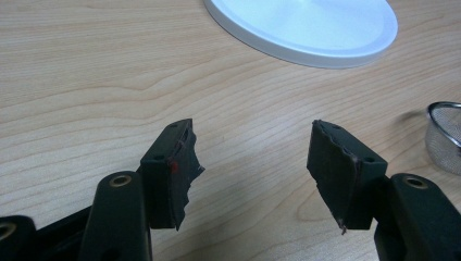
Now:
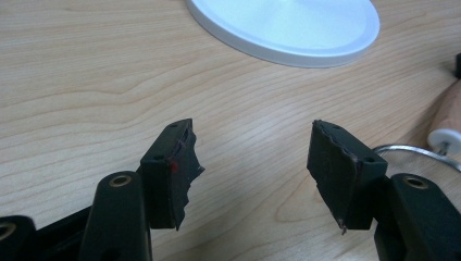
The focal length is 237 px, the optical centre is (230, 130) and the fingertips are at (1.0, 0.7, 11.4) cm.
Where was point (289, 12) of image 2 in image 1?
[307, 12]
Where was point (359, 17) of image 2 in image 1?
[376, 18]
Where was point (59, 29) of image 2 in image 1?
[81, 26]
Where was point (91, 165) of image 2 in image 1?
[114, 160]
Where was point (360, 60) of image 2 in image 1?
[378, 61]
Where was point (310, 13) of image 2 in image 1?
[327, 13]
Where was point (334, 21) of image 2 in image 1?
[351, 22]
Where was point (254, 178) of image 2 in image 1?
[275, 177]
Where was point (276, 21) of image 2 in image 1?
[294, 21]
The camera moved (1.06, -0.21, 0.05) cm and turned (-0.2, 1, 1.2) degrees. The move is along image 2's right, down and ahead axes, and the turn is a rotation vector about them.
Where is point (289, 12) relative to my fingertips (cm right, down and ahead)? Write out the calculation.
In image 1: (307, 12)
Lens distortion: small
Without the rotation = (307, 12) rotated by (0.2, -1, -1.2) degrees = (300, 10)
Shift in x = 300 − 289 = 11 px
Pixels from centre = 300 − 230 = 70 px
Depth = (focal length × move right − pixels from centre × move ahead) / shift = (237 × 1.06 − 70 × 0.05) / 11 = (251.22 − 3.5) / 11 = 247.72 / 11 = 22.5 cm
Right of the camera = (x − centre x) × depth / focal length = (289 − 230) × 22.5 / 237 = 5.6 cm
Down from the camera = (y − centre y) × depth / focal length = (12 − 130) × 22.5 / 237 = -11.2 cm
From the fingertips = (right, down, depth) − fingertips = (5.6, -11.2, 22.5) − (1.0, 0.7, 11.4) = (4.6, -11.9, 11.1) cm
Between the fingers? no
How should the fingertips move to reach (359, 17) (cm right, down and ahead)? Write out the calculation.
In image 1: (376, 18)
Lens distortion: small
Without the rotation = (376, 18) rotated by (0.2, -1, -1.2) degrees = (368, 15)
Shift in x = 368 − 359 = 9 px, too small to triangulate
Depth by eye ≈ 25.1 cm
Right of the camera ≈ 13.8 cm
Down from the camera ≈ -12.1 cm
From the fingertips = (right, down, depth) − fingertips = (13.8, -12.1, 25.1) − (1.0, 0.7, 11.4) = (12.8, -12.8, 13.7) cm
Between the fingers? no
